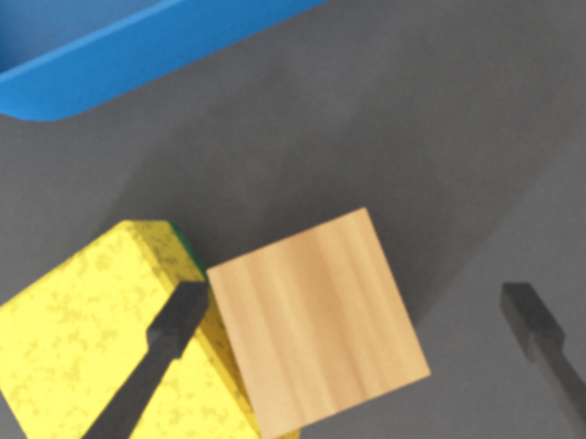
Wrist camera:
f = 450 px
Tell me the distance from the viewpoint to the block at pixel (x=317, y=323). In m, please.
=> 0.128
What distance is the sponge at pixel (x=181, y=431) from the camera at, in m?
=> 0.147
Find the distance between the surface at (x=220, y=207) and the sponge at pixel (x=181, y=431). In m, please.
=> 0.075
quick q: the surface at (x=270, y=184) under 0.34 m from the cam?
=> yes
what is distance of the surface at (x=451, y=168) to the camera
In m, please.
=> 0.167
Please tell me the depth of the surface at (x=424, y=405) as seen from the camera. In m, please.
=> 0.169
